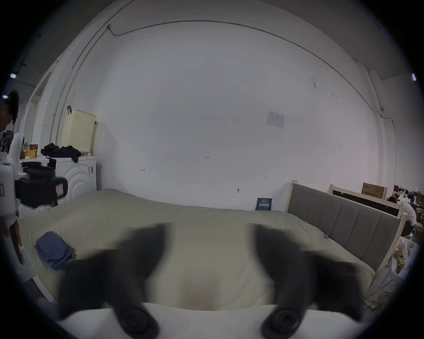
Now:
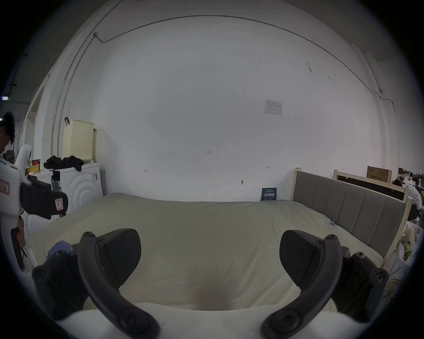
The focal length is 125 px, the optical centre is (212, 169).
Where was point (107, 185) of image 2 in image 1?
[102, 180]
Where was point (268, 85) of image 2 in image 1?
[272, 97]
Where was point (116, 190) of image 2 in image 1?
[110, 186]
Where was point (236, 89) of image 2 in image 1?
[240, 98]
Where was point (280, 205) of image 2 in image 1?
[274, 216]
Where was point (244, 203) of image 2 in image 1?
[239, 212]
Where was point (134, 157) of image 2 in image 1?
[132, 154]
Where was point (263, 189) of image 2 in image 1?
[258, 199]
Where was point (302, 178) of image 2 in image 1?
[298, 191]
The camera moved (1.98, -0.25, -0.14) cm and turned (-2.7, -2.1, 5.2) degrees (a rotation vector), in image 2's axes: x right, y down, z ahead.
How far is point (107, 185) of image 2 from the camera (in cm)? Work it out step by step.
Match in image 1: (102, 180)
Lens distortion: too large to triangulate
Depth ≈ 118.6 cm
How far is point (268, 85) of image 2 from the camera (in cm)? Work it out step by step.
Match in image 1: (272, 97)
Lens distortion: too large to triangulate
Depth ≈ 107.6 cm
